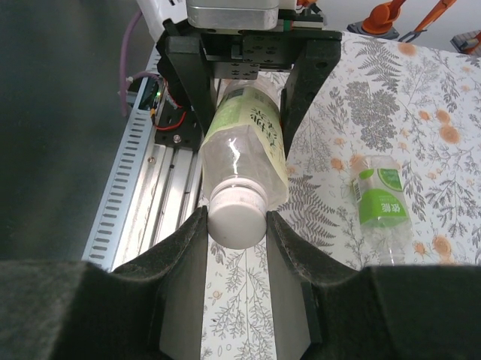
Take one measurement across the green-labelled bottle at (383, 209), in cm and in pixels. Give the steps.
Actual size: about 6.3 cm
Endpoints: (359, 215), (406, 205)
Apparent size = sqrt((406 - 359)^2 + (215 - 205)^2) = 48 px
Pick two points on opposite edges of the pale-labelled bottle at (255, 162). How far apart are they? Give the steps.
Actual size: about 5.4 cm
Endpoints: (202, 169), (285, 159)
Apparent size = sqrt((285 - 202)^2 + (169 - 159)^2) = 84 px
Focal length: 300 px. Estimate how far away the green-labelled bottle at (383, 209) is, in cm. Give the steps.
Distance from the camera = focal length * actual size / apparent size = 300 * 6.3 / 48 = 39.4 cm
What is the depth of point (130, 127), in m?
0.468
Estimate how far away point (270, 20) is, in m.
0.134
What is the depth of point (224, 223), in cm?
13.7
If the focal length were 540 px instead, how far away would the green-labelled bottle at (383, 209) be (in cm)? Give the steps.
Distance from the camera = focal length * actual size / apparent size = 540 * 6.3 / 48 = 70.9 cm
